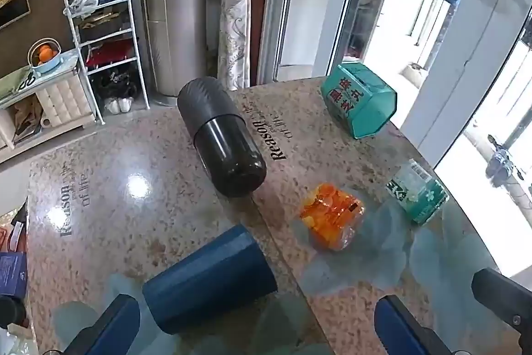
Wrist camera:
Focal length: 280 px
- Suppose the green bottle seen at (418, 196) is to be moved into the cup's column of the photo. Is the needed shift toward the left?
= yes
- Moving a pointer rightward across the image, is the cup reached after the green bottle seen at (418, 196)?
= no
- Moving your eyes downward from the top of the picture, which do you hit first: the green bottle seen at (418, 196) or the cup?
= the green bottle
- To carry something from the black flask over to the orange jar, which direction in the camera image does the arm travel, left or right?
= right
